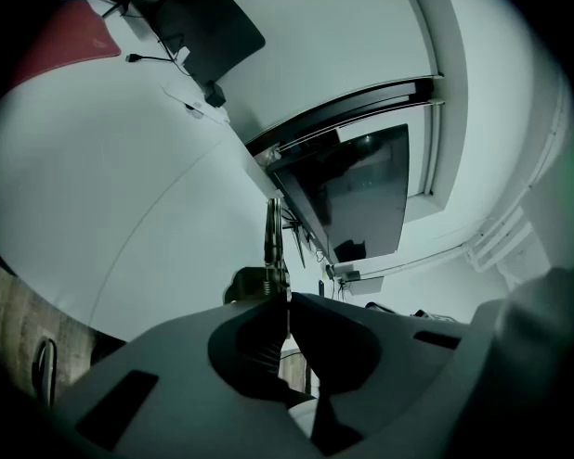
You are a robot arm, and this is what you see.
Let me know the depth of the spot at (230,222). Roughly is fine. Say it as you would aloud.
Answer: thirty-three centimetres
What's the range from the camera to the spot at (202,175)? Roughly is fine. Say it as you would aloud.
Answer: twenty-eight centimetres
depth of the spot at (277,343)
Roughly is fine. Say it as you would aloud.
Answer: nine centimetres
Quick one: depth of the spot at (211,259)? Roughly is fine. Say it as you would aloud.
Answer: twenty-six centimetres
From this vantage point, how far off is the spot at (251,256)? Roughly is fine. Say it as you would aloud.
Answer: thirty-six centimetres
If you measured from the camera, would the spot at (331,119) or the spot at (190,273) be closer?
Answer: the spot at (190,273)
